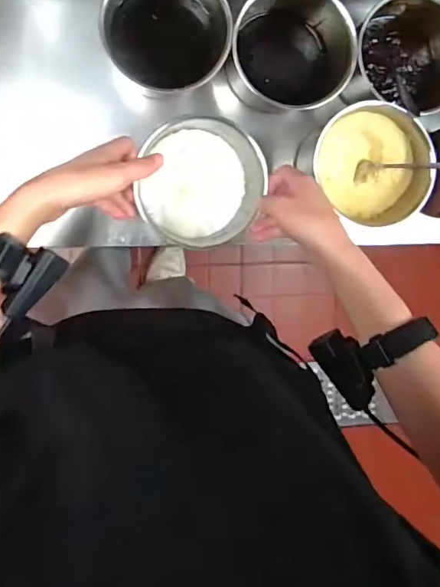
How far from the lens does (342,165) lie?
2.121 ft

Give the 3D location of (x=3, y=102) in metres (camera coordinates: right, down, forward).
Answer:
(-0.298, -0.266, 0.616)

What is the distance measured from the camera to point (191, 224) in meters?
0.640

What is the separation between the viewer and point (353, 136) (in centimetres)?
63.6

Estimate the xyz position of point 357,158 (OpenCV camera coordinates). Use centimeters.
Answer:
(18.6, -19.3, 65.2)

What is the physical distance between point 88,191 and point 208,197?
0.224 m

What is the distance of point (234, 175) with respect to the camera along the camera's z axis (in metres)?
0.644

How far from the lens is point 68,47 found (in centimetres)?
63.1

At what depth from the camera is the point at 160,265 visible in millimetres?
1483

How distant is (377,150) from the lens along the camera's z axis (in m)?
0.643

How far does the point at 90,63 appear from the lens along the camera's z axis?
64.7 centimetres

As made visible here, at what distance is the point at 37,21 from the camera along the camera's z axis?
0.603m

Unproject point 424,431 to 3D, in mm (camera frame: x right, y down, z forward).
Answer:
(166, 101, 453)
